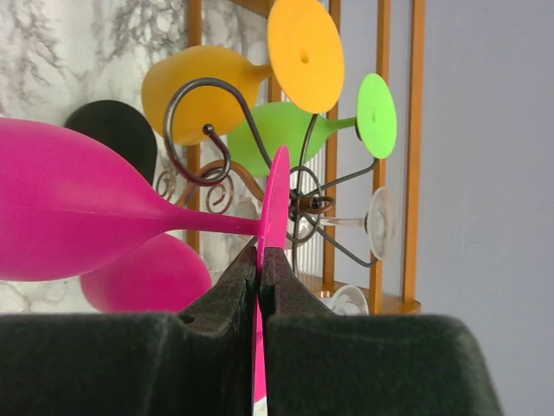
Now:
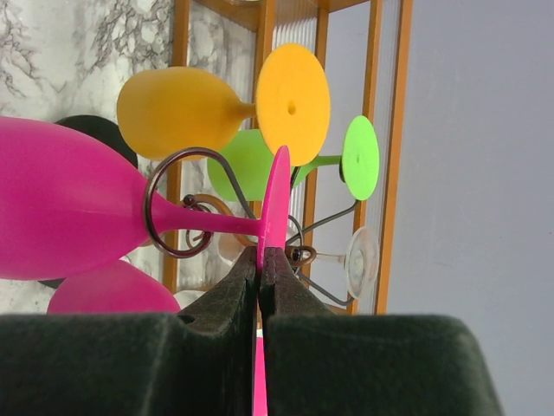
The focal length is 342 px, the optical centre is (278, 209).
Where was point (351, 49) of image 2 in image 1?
[368, 29]
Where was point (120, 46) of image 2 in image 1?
[137, 35]
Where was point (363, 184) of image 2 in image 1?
[381, 142]
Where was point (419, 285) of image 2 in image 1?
[452, 266]
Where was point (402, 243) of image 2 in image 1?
[431, 223]
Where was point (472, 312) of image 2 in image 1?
[513, 291]
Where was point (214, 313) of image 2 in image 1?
on the gripper
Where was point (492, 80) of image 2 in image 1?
[522, 40]
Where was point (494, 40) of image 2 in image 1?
out of view
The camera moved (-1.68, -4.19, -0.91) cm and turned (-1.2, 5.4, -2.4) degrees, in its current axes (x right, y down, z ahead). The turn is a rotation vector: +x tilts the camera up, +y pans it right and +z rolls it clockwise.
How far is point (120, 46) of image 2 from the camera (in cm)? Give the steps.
Match in image 1: (137, 35)
Lens distortion: small
Without the rotation = (137, 35) rotated by (1.2, -5.4, 2.4) degrees = (104, 11)
Parallax in y = 11 - 46 = -35 px
Pixels from centre = 11 - 209 = -198 px
Depth = (focal length · move down - pixels from centre · move ahead) / parallax = (342 · (-4.19) - (-198) · (-0.91)) / (-35) = (-1432.98 - 180.18) / (-35) = -1613.16 / (-35) = 46.1 cm
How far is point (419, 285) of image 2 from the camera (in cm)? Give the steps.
Match in image 1: (452, 266)
Lens distortion: small
Without the rotation = (452, 266) rotated by (1.2, -5.4, 2.4) degrees = (410, 263)
Parallax in y = 263 - 285 = -22 px
Pixels from centre = 263 - 209 = 54 px
Depth = (focal length · move down - pixels from centre · move ahead) / parallax = (342 · (-4.19) - 54 · (-0.91)) / (-22) = (-1432.98 - (-49.14)) / (-22) = -1383.84 / (-22) = 62.9 cm
